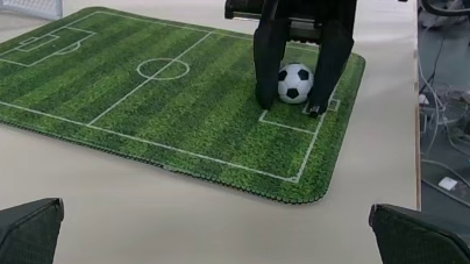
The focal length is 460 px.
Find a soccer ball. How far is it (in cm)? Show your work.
Location: (294, 77)
Edges: (296, 64), (296, 104)
Size in the image = 104 − 64 = 40 px
Real size ≈ 2.1 cm
Distance = focal length × real size ÷ size in the image = 460 × 2.1 ÷ 40 = 24.1 cm
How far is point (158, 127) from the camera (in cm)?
22.7
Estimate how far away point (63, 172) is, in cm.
19.6
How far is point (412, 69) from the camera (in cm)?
31.1
